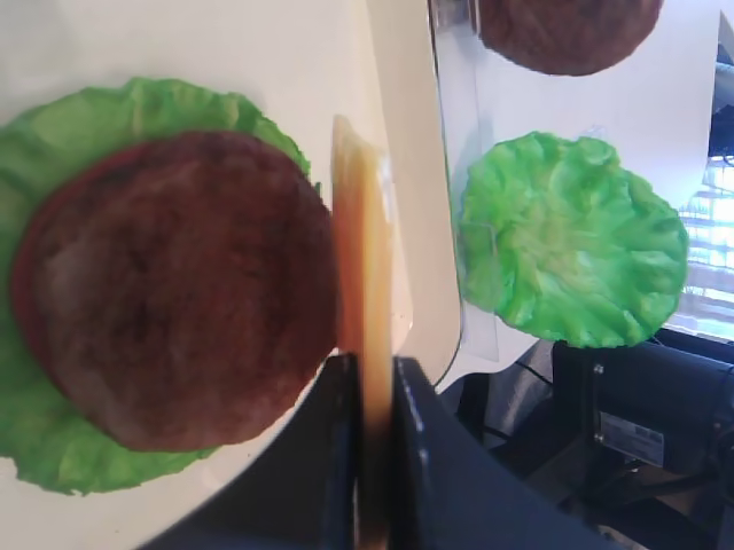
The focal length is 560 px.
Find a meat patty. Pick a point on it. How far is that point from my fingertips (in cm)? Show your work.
Where the fingertips would meet: at (372, 378), depth ~ 12.1 cm
Meat patty: at (174, 274), depth ~ 14.2 cm
Ahead = object depth - fingertip depth = 14.2 - 12.1 = 2.1 cm
Right of the fingertips ~ -5.0 cm
Down from the fingertips ~ -2.2 cm
Straight-line distance = sqrt(ahead**2 + right**2 + down**2) = sqrt(2.1**2 + (-5.0)**2 + (-2.2)**2) = 5.9 cm
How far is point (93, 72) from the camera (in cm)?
16.0
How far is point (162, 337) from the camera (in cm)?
14.4
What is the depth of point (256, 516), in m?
0.064
